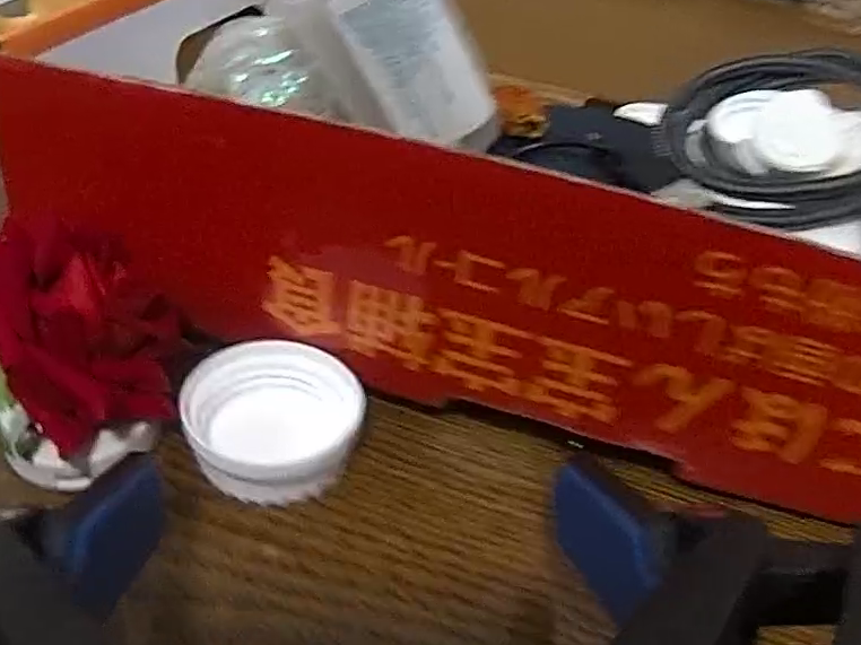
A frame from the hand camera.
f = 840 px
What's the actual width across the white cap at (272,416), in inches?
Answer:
1.6 inches
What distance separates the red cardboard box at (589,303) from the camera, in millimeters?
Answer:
168 millimeters
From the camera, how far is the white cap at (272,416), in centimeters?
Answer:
18.7 centimeters
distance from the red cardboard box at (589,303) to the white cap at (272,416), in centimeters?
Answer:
7.4 centimeters
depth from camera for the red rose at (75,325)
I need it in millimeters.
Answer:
174 millimeters
